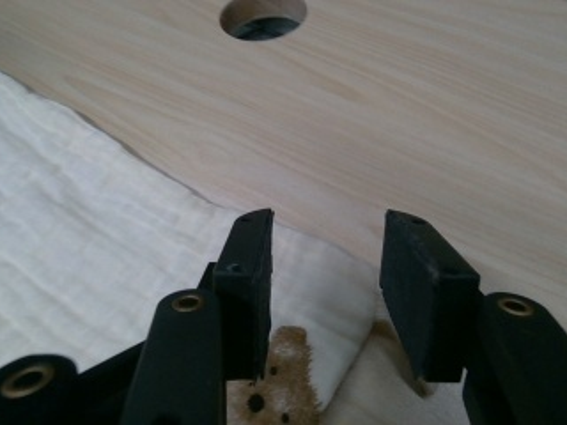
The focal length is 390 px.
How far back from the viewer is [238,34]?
216 mm

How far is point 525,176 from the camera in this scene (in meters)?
0.146

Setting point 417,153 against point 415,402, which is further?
point 417,153

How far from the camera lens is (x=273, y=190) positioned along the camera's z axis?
15.6cm

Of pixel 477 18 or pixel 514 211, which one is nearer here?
pixel 514 211

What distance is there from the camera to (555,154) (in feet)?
0.489

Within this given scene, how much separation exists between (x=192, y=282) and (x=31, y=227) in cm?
7.7

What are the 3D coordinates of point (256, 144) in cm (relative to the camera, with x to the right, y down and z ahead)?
(-1.2, -3.0, 17.0)

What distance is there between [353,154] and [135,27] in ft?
0.513

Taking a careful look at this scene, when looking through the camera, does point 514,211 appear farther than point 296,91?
No

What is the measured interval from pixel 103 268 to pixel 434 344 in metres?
0.122

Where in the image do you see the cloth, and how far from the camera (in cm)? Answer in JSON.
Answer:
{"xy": [48, 231], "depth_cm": 15.8}

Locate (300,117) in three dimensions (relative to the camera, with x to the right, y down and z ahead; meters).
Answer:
(0.008, -0.043, 0.175)

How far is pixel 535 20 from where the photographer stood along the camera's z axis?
0.623ft

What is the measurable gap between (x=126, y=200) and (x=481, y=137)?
0.150 m

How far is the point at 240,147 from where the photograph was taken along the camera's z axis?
169mm

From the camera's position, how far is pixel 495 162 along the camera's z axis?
151 millimetres

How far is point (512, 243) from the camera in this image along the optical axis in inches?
5.25
